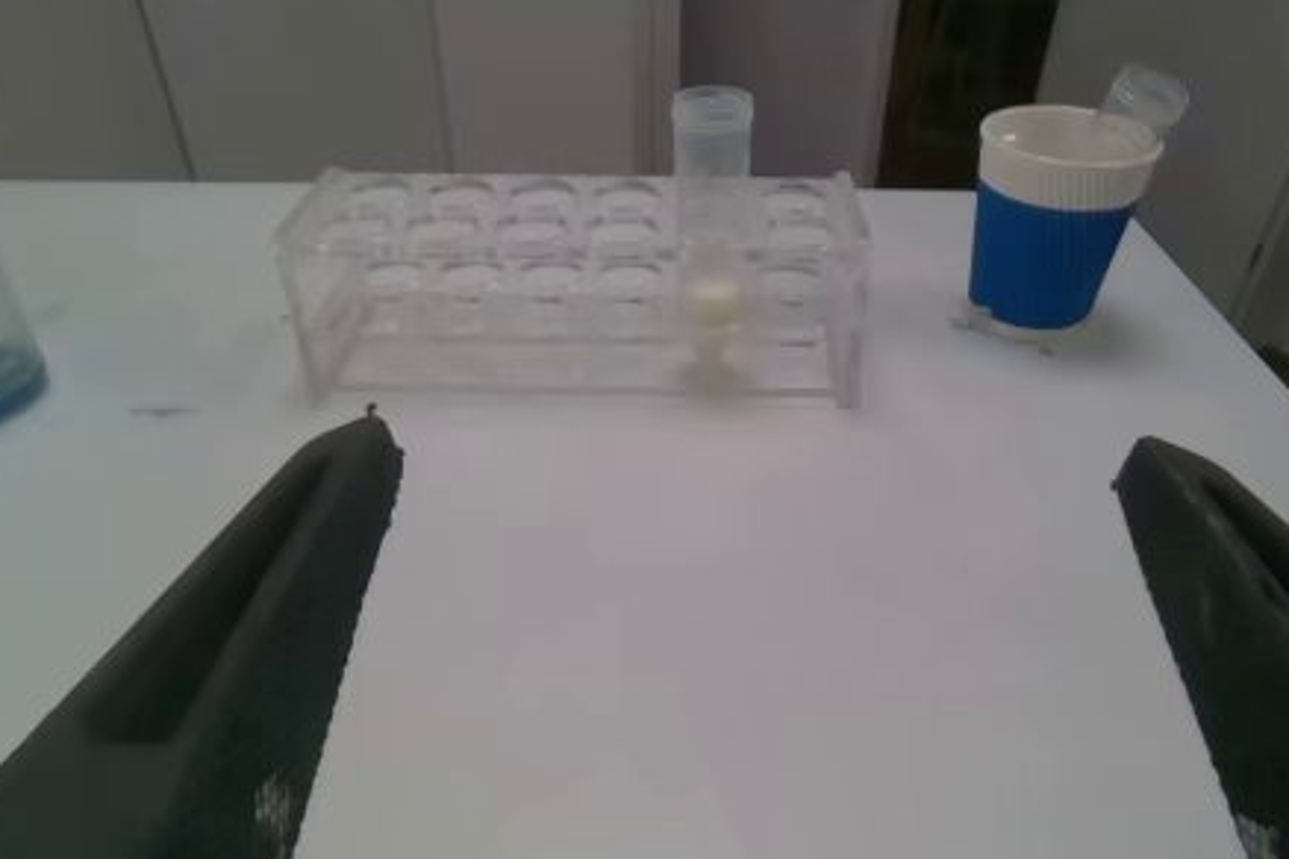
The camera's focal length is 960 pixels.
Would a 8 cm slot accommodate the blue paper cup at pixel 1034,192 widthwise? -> Yes.
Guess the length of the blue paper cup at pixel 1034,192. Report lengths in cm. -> Roughly 10 cm.
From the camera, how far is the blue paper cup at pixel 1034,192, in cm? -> Depth: 41 cm.
